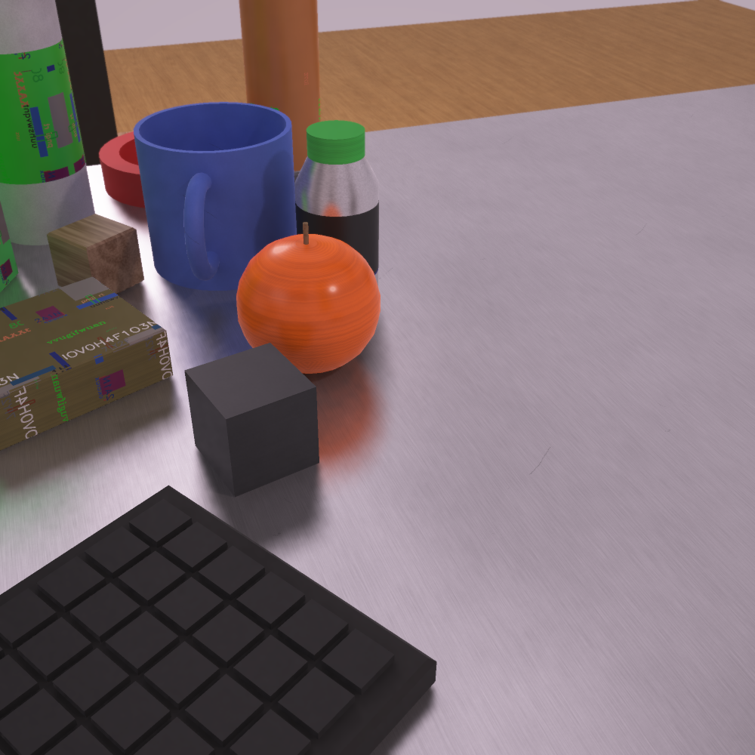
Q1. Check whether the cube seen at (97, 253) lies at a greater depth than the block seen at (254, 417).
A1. Yep.

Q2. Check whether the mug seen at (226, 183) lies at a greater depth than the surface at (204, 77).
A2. Nope.

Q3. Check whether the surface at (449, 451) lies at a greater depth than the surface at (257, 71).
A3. Nope.

